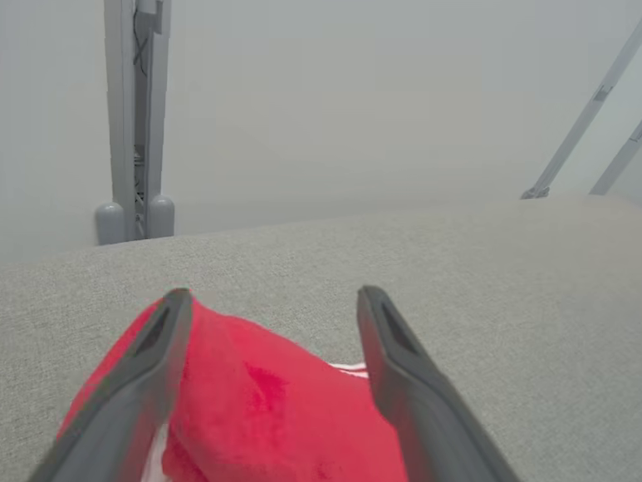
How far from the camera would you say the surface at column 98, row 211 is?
0.588 metres

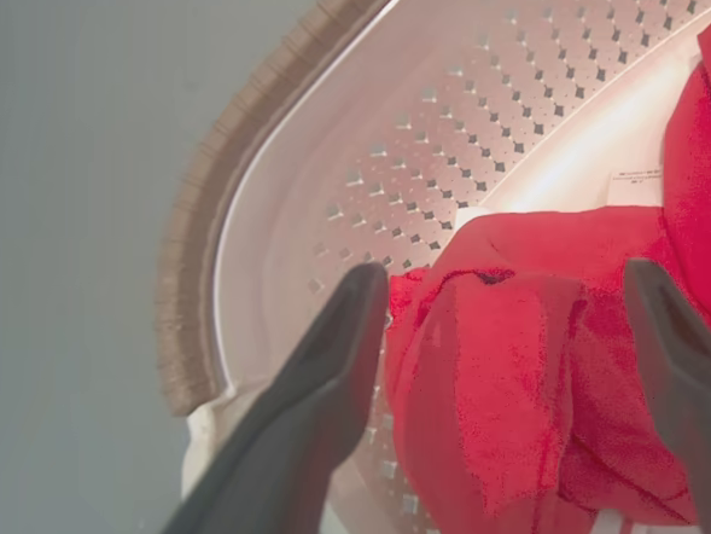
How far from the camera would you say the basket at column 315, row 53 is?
0.156 metres

